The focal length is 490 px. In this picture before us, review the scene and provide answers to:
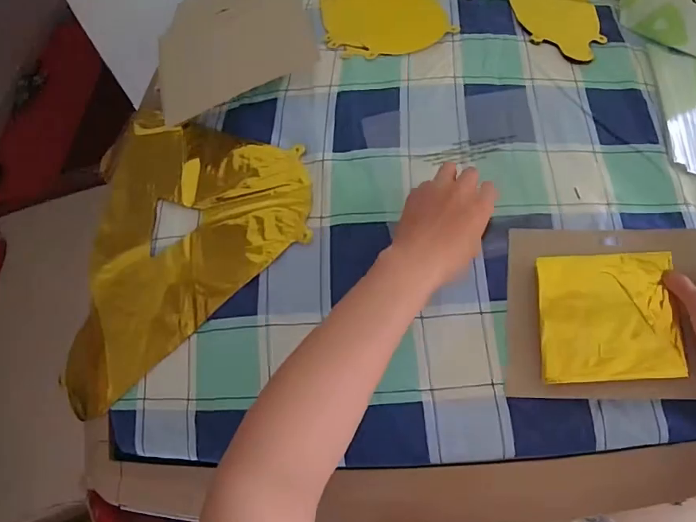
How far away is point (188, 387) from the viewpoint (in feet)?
1.49

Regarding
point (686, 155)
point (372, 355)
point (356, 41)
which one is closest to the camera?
point (372, 355)

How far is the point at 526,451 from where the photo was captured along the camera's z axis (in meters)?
0.37

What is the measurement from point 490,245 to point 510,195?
0.191 ft

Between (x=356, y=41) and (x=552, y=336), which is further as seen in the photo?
(x=356, y=41)

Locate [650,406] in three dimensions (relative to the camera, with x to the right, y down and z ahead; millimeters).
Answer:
(267, 129, 363)

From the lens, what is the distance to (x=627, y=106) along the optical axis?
0.49 meters

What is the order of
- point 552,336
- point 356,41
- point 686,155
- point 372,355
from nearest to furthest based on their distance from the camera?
point 372,355, point 552,336, point 686,155, point 356,41

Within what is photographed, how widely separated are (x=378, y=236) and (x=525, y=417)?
0.22m

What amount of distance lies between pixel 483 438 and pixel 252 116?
1.454 ft

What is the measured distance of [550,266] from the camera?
1.367 feet

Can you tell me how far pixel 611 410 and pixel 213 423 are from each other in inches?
14.49

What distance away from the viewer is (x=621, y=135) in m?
0.48

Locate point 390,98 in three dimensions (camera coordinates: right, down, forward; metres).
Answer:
(0.039, -0.184, 0.537)

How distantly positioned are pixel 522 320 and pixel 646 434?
0.517ft

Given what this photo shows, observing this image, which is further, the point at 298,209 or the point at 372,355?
the point at 298,209

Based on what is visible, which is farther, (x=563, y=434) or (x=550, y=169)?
(x=550, y=169)

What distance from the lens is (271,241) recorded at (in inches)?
19.31

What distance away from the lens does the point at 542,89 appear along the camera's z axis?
1.713 feet

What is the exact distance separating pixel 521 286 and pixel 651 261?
129 mm

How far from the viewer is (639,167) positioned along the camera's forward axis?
0.46m

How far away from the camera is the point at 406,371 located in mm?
424

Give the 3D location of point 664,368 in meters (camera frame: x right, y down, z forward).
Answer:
(0.268, 0.089, 0.348)
